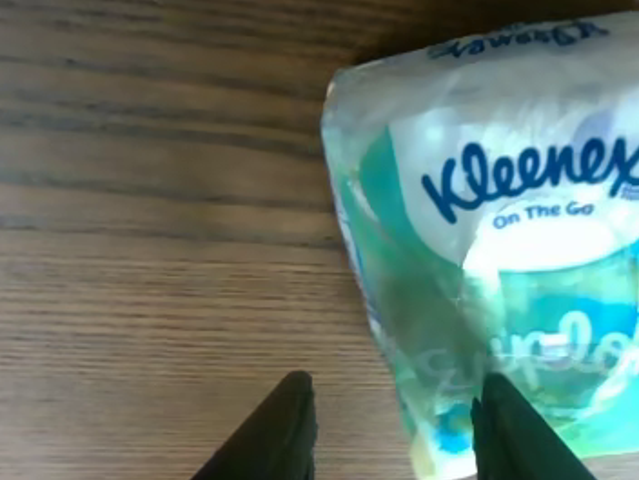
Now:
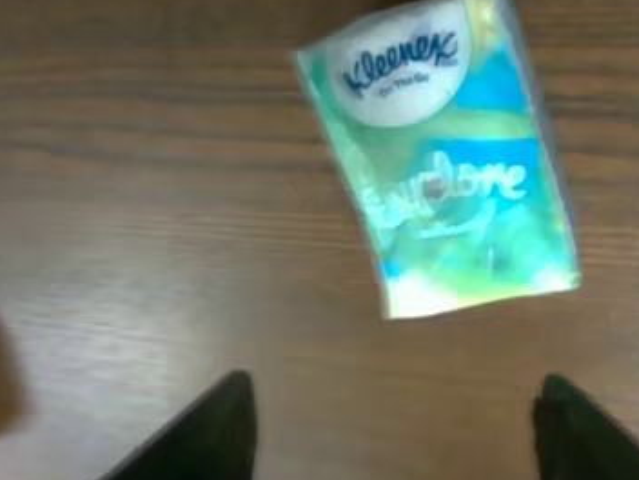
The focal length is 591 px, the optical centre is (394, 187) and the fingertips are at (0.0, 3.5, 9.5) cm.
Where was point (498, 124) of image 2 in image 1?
out of view
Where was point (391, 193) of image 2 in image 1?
[475, 360]
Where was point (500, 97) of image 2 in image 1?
out of view
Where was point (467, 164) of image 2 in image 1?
[617, 334]
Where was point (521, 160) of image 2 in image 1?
out of view
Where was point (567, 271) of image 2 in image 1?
out of view
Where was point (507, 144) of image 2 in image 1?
out of view
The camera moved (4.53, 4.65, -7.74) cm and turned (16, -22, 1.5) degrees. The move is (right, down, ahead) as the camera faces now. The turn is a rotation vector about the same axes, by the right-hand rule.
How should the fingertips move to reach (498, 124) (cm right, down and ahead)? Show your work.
In image 1: out of view, so can't triangulate
Depth by eye ~ 13.5 cm
Right of the camera = (x - centre x) * depth / focal length = (498 - 394) * 13.5 / 591 = 2.4 cm
Down from the camera = (y - centre y) * depth / focal length = (124 - 187) * 13.5 / 591 = -1.4 cm
Offset = (right, down, depth) - fingertips = (2.4, -1.4, 13.5) - (0.0, 3.5, 9.5) = (2.4, -4.9, 4.0) cm
If I closed now, would that point be between the fingertips? no
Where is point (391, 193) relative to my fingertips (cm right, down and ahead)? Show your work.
In image 1: (475, 360)
Lens distortion: small
With the camera's turn undone = (475, 360) rotated by (-16, 22, -1.5) degrees = (777, 603)
Parallax in y = 603 - 193 = 410 px
Pixels from centre = 603 - 187 = 416 px
Depth = (focal length * move down - pixels from centre * move ahead) / parallax = (591 * 4.65 - 416 * (-7.74)) / 410 = (2748.15 - (-3219.84)) / 410 = 5967.99 / 410 = 14.6 cm
Right of the camera = (x - centre x) * depth / focal length = (391 - 394) * 14.6 / 591 = -0.1 cm
Down from the camera = (y - centre y) * depth / focal length = (193 - 187) * 14.6 / 591 = 0.1 cm
Offset = (right, down, depth) - fingertips = (-0.1, 0.1, 14.6) - (0.0, 3.5, 9.5) = (-0.1, -3.4, 5.1) cm
If I closed now, would that point be between the fingertips? no
